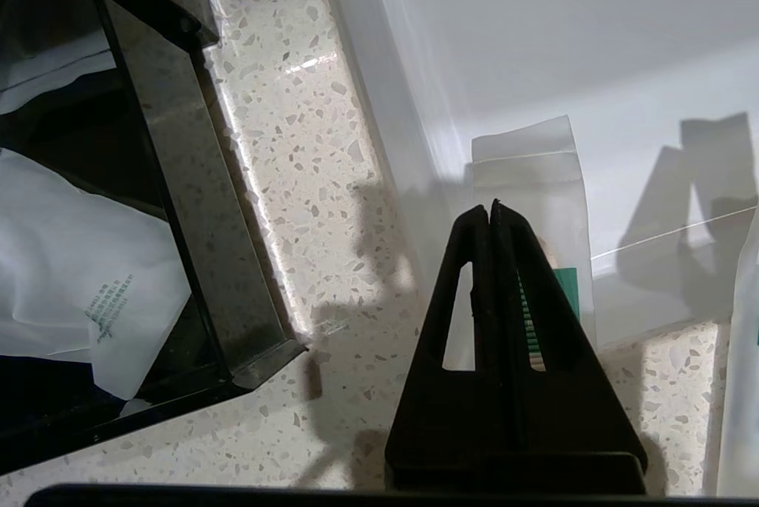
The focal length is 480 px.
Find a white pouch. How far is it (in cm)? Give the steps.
Pixel: (83, 287)
Opposite edges: (41, 357), (91, 195)
Apparent size = √((91 - 41)² + (357 - 195)²) = 170 px
Physical size ≈ 5.3 cm
Depth = focal length · physical size / apparent size = 480 · 5.3 / 170 = 15.0 cm
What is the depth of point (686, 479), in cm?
16.4
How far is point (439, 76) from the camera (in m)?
0.297
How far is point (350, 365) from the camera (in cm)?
17.3
